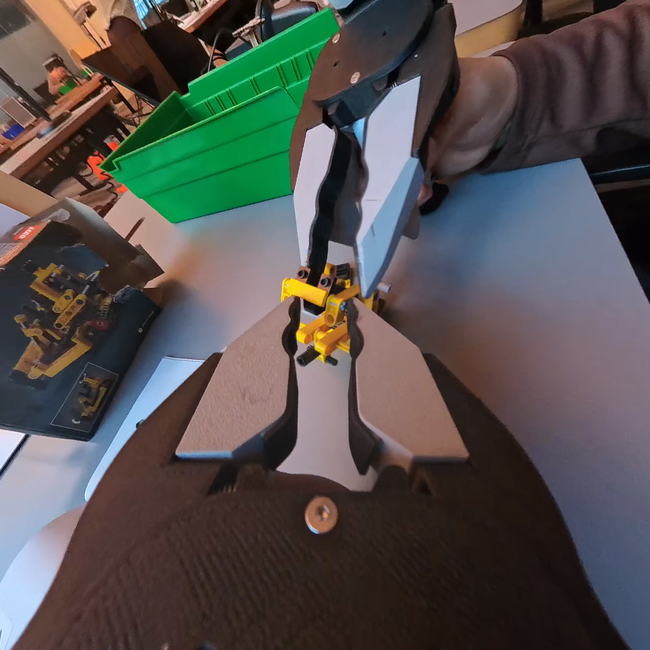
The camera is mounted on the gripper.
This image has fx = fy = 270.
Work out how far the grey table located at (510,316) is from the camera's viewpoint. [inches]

6.4 in

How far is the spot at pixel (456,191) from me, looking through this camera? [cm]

23.5 cm

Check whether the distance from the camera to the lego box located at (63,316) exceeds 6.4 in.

Yes

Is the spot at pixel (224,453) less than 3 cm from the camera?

No

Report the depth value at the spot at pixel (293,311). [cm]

11.9 cm

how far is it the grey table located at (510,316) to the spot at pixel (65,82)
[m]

6.567 m

